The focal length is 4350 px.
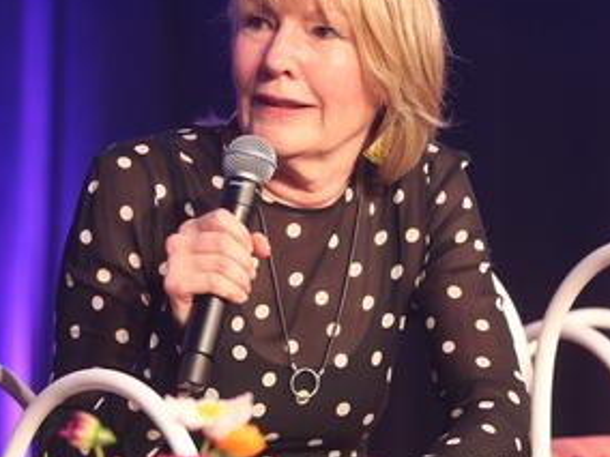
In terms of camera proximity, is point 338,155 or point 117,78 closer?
point 338,155

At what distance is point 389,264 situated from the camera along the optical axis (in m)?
5.09

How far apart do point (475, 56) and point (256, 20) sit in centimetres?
384

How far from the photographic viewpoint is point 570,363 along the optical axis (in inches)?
358

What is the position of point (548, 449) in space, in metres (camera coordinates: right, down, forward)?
(0.30, 0.27, 5.34)

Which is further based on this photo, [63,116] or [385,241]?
[63,116]

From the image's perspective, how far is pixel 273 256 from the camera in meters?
4.94

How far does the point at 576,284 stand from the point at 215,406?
1.92 meters

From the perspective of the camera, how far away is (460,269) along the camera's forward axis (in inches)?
201

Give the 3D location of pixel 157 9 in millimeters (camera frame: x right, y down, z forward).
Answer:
(-279, -415, 8242)

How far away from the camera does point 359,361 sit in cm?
493

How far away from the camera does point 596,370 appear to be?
9130 millimetres

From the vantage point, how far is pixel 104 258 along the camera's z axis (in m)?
4.74

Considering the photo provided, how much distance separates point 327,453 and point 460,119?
12.5 ft

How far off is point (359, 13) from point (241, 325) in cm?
37

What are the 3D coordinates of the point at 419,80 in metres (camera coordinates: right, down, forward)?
(0.13, -0.17, 4.97)

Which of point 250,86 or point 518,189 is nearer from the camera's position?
point 250,86

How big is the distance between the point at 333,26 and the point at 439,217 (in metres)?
0.43

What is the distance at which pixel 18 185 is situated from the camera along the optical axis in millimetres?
8133

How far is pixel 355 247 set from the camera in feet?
16.5

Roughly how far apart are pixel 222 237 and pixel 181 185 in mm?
973
